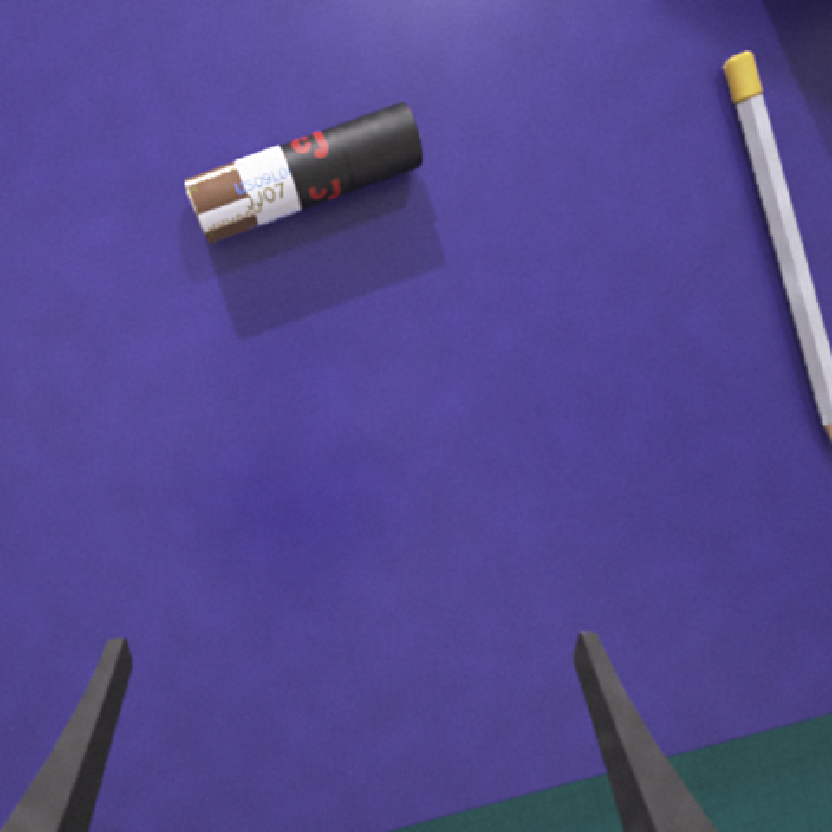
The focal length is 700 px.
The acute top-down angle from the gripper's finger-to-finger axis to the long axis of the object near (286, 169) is 20°.
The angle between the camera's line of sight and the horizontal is 79°.
